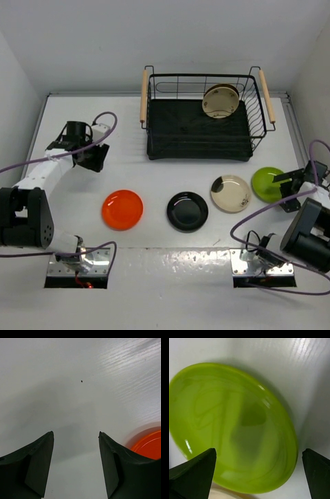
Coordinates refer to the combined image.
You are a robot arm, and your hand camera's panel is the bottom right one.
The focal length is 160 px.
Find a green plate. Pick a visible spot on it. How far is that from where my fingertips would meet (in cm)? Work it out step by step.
Where the fingertips would meet: pixel (258, 451), depth ≈ 14.9 cm
Green plate: pixel (230, 426), depth ≈ 16.7 cm
Ahead = object depth - fingertip depth = 16.7 - 14.9 = 1.8 cm
Right of the fingertips ≈ -3.0 cm
Down from the fingertips ≈ -2.3 cm
Straight-line distance = √(ahead² + right² + down²) = √(1.8² + (-3.0)² + (-2.3)²) = 4.2 cm
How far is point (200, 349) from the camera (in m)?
0.14
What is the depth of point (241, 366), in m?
0.13
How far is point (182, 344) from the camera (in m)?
0.14
